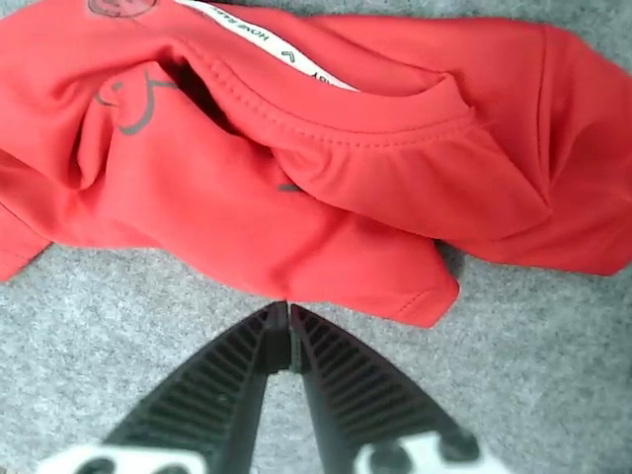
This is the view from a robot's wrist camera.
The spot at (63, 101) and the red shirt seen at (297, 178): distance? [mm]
Straight line: 79 mm.
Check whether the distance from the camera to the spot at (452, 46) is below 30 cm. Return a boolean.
true
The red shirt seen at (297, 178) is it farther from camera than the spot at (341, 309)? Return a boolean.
false
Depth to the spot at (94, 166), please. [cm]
Somewhere near 16.0 cm.
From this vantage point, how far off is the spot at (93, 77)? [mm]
It's roughly 139 mm from the lens.
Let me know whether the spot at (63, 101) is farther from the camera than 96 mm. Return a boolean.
true
